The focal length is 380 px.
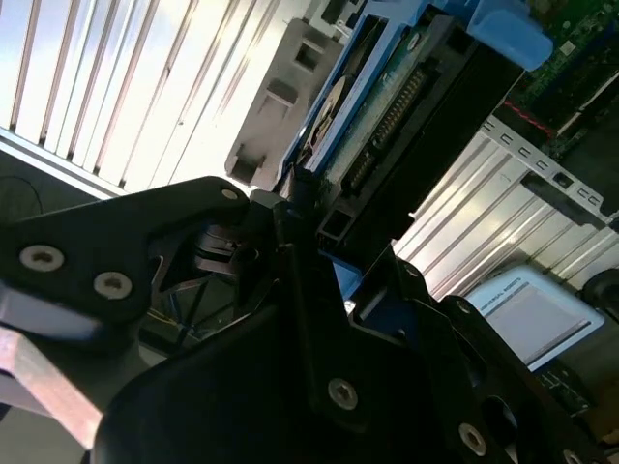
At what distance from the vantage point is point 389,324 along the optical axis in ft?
0.372

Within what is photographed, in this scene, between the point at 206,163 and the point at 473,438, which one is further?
the point at 206,163

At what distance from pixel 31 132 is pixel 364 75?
575 millimetres

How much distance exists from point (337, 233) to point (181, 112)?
1.487 feet

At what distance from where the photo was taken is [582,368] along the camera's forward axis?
2.020m

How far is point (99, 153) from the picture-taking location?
545 mm

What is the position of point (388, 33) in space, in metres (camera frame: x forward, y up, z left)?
(0.129, 0.066, -0.027)

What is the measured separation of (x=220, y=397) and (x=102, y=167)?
1.907ft

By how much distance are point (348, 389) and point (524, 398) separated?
58mm

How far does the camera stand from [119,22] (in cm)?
45.3

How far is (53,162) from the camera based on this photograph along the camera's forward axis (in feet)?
1.812

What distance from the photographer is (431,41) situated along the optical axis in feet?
0.329

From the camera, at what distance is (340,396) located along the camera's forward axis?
0.223ft

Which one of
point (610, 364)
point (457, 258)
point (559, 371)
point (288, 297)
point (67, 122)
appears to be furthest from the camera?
point (610, 364)

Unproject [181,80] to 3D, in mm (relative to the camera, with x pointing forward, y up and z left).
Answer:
(486, 189, 162)

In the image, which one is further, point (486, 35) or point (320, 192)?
point (320, 192)

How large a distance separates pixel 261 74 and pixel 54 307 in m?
0.464

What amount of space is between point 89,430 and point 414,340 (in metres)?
0.072

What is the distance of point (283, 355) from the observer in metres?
0.078

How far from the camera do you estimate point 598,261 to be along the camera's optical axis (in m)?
0.601

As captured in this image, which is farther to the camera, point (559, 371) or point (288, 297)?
point (559, 371)

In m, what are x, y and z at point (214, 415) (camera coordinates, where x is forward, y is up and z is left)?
(0.061, -0.030, 0.015)

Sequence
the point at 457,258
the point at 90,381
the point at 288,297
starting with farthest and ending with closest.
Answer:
the point at 457,258
the point at 288,297
the point at 90,381
